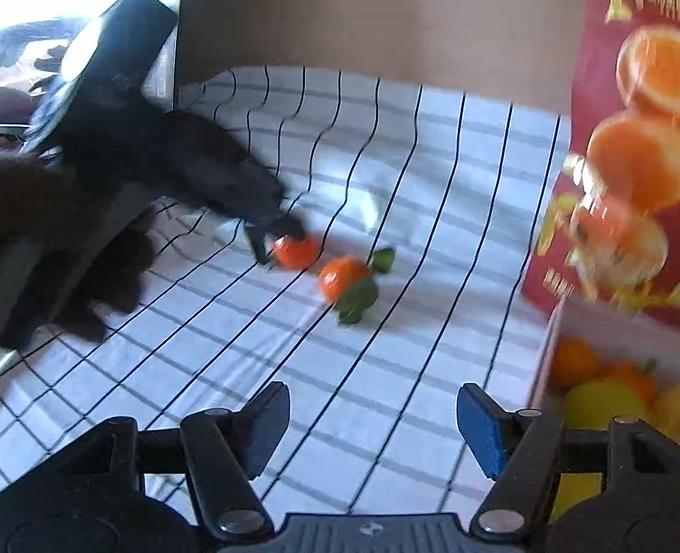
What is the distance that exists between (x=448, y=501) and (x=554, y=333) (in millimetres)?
122

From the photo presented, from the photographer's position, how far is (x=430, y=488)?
236mm

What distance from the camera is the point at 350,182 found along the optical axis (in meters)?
0.425

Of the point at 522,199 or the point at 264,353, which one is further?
the point at 522,199

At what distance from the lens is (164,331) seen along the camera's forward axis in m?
0.340

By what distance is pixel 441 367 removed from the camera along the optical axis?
319 millimetres

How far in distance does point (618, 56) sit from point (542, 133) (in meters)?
0.132

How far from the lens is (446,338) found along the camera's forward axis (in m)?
0.346

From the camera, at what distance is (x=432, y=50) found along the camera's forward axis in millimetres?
390

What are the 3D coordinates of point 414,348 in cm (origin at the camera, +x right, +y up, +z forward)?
(5.8, -5.5, 33.6)

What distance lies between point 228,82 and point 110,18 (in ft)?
1.238

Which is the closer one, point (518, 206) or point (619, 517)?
point (619, 517)

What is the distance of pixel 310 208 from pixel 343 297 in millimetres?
124

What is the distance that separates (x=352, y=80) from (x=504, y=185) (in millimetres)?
195

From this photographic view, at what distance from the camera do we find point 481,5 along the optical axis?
0.345 m

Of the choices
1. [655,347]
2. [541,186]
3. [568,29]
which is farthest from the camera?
[541,186]

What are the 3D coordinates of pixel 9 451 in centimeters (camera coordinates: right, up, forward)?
(-23.5, -11.8, 22.7)

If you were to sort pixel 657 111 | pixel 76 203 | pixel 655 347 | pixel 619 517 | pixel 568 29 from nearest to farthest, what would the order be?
1. pixel 619 517
2. pixel 76 203
3. pixel 657 111
4. pixel 655 347
5. pixel 568 29

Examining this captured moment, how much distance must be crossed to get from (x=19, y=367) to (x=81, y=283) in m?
0.201

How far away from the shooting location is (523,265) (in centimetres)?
39.5

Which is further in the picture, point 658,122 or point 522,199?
point 522,199

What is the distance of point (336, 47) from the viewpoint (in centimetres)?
43.4

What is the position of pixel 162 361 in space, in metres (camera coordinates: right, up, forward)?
(-0.136, -0.063, 0.312)
